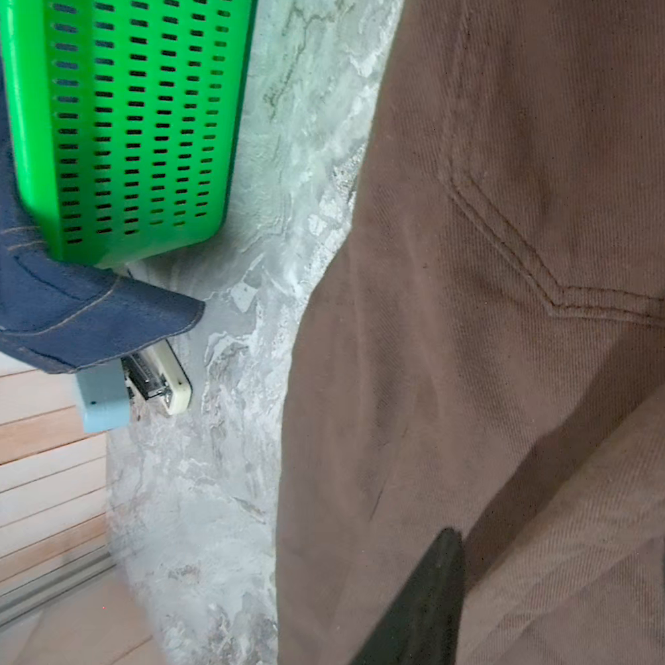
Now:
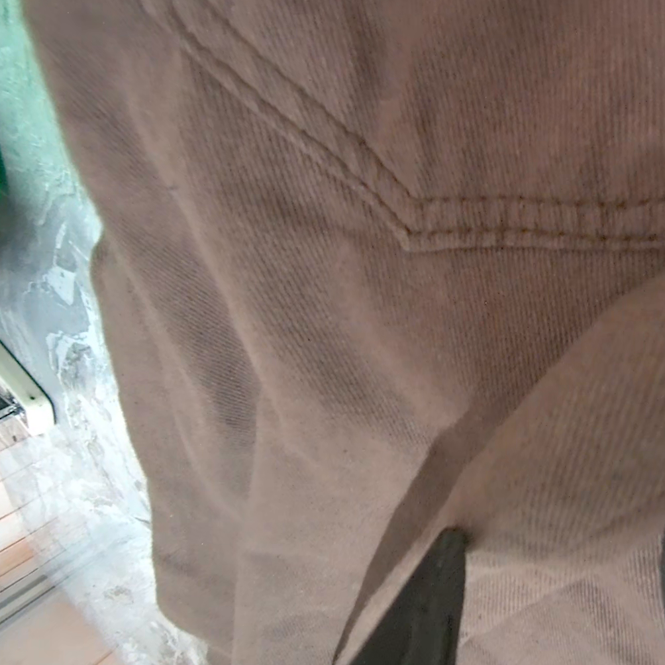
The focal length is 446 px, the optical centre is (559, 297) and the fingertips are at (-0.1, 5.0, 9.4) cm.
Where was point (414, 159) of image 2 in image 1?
[564, 264]
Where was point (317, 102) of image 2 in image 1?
[514, 228]
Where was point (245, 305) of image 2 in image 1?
[449, 339]
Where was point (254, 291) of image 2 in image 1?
[456, 331]
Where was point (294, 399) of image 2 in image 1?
[457, 403]
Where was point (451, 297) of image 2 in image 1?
[572, 346]
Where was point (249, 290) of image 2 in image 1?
[453, 330]
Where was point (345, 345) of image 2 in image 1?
[495, 370]
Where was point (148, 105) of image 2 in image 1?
[419, 221]
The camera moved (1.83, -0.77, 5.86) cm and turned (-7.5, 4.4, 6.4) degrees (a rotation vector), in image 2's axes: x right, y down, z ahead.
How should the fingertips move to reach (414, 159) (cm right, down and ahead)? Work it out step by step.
Match in image 1: (564, 264)
Lens distortion: small
With the camera's turn undone = (564, 264) rotated by (7.5, -4.4, -6.4) degrees = (522, 206)
Disparity in x = 522 - 414 = 108 px
Pixels from centre = 522 - 559 = -37 px
Depth = (focal length × move right - pixels from centre × move ahead) / disparity = (446 × 1.83 - (-37) × 5.86) / 108 = (816.18 - (-216.82)) / 108 = 1033 / 108 = 9.6 cm
Right of the camera ≈ -3.1 cm
Down from the camera ≈ -2.8 cm
From the fingertips = (right, down, depth) - fingertips = (-3.1, -2.8, 9.6) - (-0.1, 5.0, 9.4) = (-3.0, -7.8, 0.2) cm
Between the fingers? no
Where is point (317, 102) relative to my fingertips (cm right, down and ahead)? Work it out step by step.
Match in image 1: (514, 228)
Lens distortion: small
With the camera's turn undone = (514, 228) rotated by (7.5, -4.4, -6.4) degrees = (466, 173)
Disparity in x = 466 - 317 = 149 px
Pixels from centre = 466 - 559 = -93 px
Depth = (focal length × move right - pixels from centre × move ahead) / disparity = (446 × 1.83 - (-93) × 5.86) / 149 = (816.18 - (-544.98)) / 149 = 1361.16 / 149 = 9.1 cm
Right of the camera ≈ -4.9 cm
Down from the camera ≈ -3.8 cm
From the fingertips = (right, down, depth) - fingertips = (-4.9, -3.8, 9.1) - (-0.1, 5.0, 9.4) = (-4.8, -8.8, -0.3) cm
Between the fingers? no
